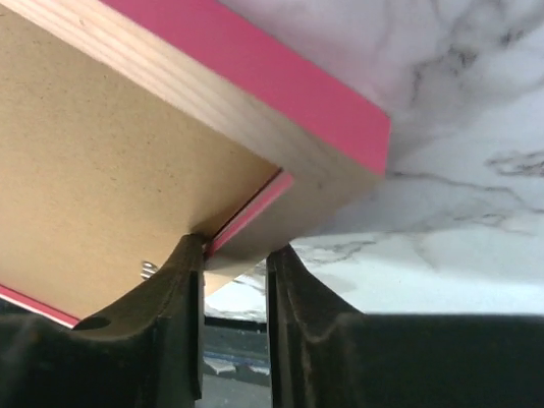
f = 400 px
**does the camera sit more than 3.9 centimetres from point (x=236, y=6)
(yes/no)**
Yes

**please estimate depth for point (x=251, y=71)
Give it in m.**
Around 0.081 metres.

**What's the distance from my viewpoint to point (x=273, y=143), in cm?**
That's 8.9 centimetres.

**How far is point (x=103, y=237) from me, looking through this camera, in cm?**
Somewhere near 18.2 centimetres.

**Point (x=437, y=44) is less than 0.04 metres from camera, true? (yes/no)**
No

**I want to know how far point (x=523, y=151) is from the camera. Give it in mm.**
About 95 millimetres from the camera.

